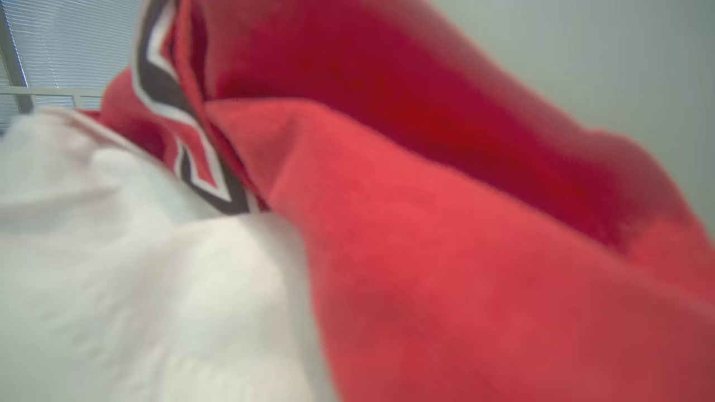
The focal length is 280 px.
What's the distance from my viewpoint to the spot at (575, 97)? Around 0.514 m
Tell me how far it is between the spot at (490, 36) and the spot at (605, 58). Around 0.212 m
Depth estimate for the spot at (605, 58), please. Around 0.478 m
If you measured straight from the spot at (637, 63) to the spot at (611, 91) with a ruler, what would you get? Around 0.056 m
Check whether the distance from the camera to the spot at (637, 63) exceeds 0.2 m. Answer yes or no. Yes
Depth estimate for the spot at (647, 123), please. Around 0.476 m
